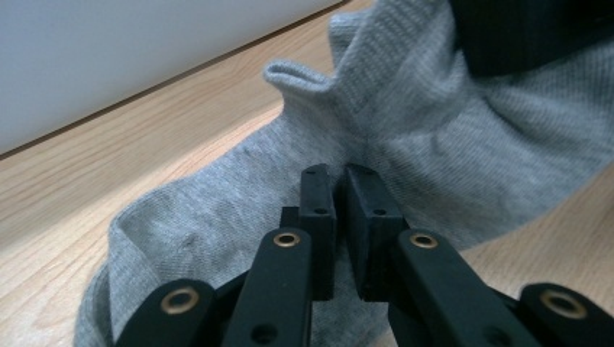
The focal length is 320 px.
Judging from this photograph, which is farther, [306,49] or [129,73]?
[306,49]

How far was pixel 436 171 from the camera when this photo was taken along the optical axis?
72 millimetres

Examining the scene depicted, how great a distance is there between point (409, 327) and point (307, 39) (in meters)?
0.15

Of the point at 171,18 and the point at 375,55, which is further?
the point at 171,18

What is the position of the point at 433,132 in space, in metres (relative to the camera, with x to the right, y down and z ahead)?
(0.029, -0.009, 0.071)

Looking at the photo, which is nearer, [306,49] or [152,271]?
[152,271]

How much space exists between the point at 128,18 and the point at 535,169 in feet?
0.47

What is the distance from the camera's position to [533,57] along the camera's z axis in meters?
0.06

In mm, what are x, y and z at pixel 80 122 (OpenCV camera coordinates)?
(-103, -23, 141)

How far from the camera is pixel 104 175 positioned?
12.6 cm

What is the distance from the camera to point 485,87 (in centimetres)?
6.6

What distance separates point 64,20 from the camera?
0.357 feet

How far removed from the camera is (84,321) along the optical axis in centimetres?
8.7

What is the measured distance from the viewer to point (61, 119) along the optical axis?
132 millimetres

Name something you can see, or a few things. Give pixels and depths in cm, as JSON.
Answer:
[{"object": "grey sock", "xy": [239, 210], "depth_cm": 9.6}]

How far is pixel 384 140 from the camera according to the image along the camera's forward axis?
0.08m

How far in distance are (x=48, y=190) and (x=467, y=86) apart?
0.489 feet

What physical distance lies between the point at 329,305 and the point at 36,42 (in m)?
0.13
